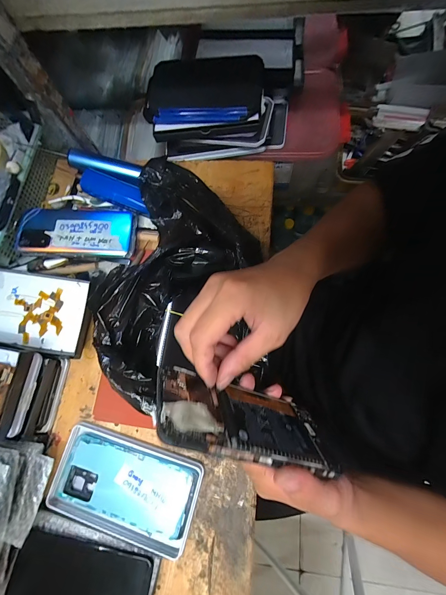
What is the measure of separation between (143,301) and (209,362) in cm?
21.1

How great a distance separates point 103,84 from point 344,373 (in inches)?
31.27

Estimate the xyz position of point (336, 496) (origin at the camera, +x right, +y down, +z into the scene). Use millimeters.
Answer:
(87, 153, 211)

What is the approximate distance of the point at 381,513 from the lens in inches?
10.57

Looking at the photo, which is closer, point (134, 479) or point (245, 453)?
point (245, 453)

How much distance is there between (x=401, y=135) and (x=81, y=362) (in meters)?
0.69

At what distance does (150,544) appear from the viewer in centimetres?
32.5

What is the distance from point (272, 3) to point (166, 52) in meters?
0.38

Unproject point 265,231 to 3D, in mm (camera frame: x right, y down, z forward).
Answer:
(65, -103, 426)

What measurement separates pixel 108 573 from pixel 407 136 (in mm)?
820

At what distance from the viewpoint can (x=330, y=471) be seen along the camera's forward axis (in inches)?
8.51

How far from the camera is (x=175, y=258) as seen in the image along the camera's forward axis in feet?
1.19

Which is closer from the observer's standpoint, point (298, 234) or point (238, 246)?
point (238, 246)

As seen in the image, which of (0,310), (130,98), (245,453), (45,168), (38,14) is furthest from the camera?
(130,98)

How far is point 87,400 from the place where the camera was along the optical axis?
0.39 m

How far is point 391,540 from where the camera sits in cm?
26.5

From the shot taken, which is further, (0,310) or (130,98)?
(130,98)

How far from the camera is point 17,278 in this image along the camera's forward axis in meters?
0.39

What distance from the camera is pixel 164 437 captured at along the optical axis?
167mm

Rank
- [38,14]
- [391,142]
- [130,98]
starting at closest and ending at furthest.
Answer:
[38,14]
[391,142]
[130,98]

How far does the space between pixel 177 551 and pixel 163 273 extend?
0.34 meters

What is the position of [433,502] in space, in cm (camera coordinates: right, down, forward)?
(22.2, 21.7, 29.1)

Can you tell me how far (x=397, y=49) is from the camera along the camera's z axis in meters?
0.54
